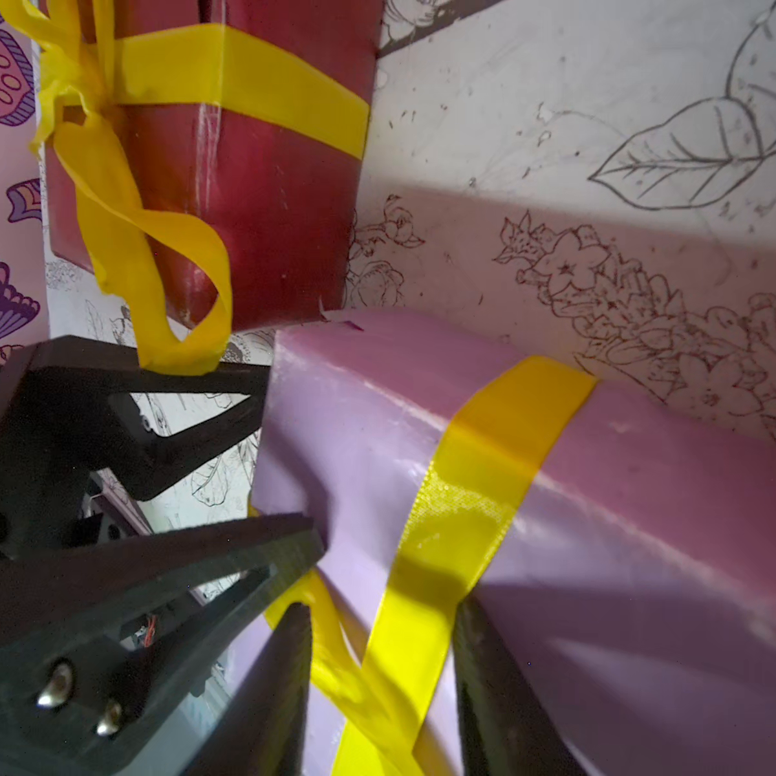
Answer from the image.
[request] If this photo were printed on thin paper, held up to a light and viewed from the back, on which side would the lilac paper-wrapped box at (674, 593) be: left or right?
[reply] left
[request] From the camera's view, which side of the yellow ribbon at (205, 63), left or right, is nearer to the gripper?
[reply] right
